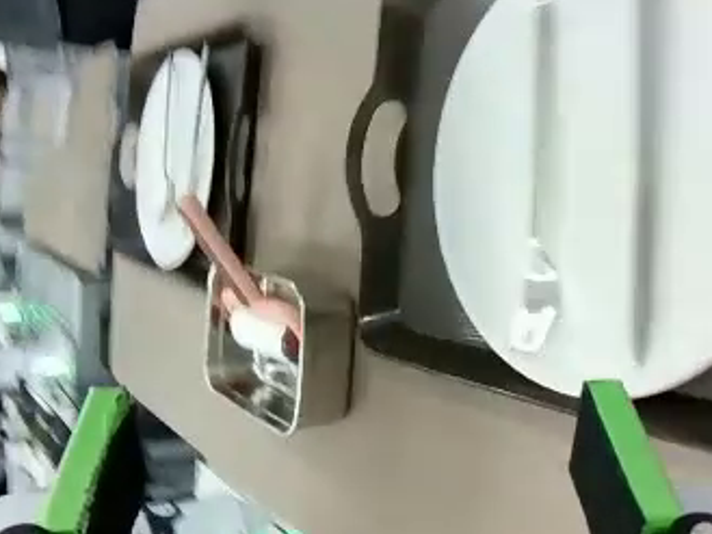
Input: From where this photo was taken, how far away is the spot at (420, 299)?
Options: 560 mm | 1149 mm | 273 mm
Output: 560 mm
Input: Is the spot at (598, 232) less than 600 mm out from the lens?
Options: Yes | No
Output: Yes
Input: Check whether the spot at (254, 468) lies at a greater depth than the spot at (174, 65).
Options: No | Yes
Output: No
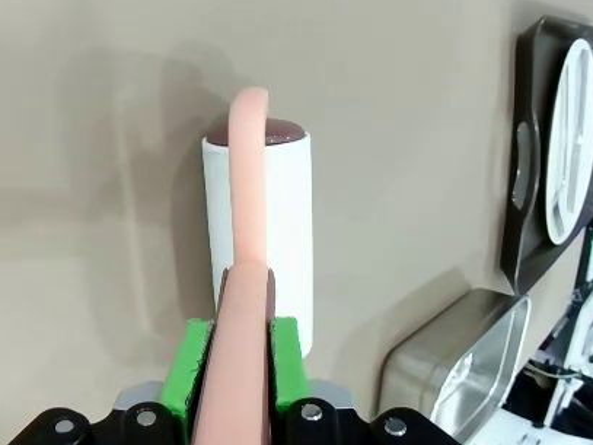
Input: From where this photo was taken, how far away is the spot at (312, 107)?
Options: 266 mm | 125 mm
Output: 266 mm
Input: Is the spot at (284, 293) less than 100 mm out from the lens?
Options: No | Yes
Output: No
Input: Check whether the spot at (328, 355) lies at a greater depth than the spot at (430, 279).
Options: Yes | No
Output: No
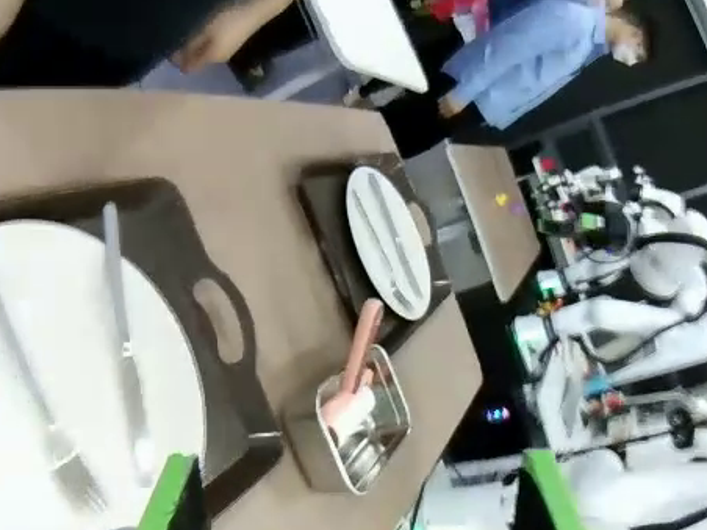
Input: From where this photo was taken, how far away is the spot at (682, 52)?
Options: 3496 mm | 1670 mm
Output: 3496 mm
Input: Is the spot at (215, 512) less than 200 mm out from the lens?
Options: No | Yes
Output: No
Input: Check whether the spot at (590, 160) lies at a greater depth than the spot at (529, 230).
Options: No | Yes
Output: Yes
